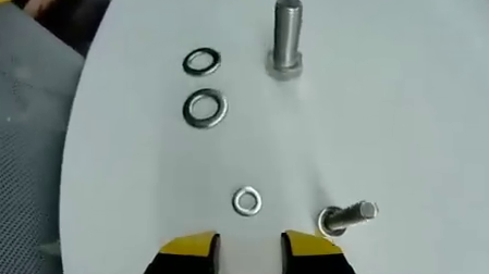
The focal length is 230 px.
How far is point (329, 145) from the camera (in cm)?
15.9
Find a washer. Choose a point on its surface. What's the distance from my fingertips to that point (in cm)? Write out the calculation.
Where the fingertips would meet: pixel (262, 225), depth ≈ 12.8 cm
Washer: pixel (204, 94), depth ≈ 18.5 cm
Ahead = object depth - fingertip depth = 18.5 - 12.8 = 5.7 cm
Right of the fingertips ≈ -4.3 cm
Down from the fingertips ≈ -8.6 cm
Total distance = √(ahead² + right² + down²) = √(5.7² + (-4.3)² + (-8.6)²) = 11.2 cm
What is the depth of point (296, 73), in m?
0.18
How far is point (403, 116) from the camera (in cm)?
16.4
